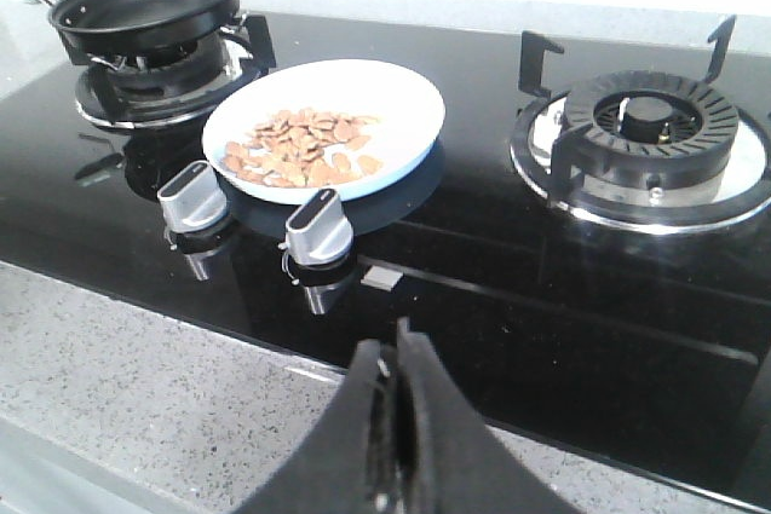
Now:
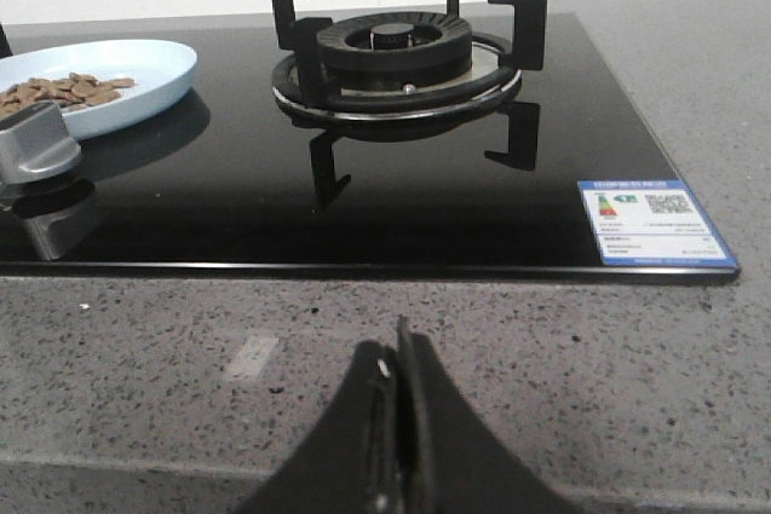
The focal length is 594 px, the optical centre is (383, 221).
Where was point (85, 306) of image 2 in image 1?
hidden
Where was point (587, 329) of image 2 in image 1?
out of view
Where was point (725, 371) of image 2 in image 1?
out of view
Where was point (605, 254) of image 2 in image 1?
out of view
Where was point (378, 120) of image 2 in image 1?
[619, 228]
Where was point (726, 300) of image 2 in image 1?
out of view
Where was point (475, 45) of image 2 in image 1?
[735, 122]
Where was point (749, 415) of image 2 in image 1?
out of view
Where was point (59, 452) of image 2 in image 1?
out of view
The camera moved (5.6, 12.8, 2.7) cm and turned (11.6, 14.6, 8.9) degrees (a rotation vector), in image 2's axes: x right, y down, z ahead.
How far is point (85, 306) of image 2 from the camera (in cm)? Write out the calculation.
In image 1: hidden, so can't triangulate
Estimated depth ≈ 23.4 cm
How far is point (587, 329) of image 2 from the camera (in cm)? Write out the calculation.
In image 1: out of view, so can't triangulate
Estimated depth ≈ 20.5 cm
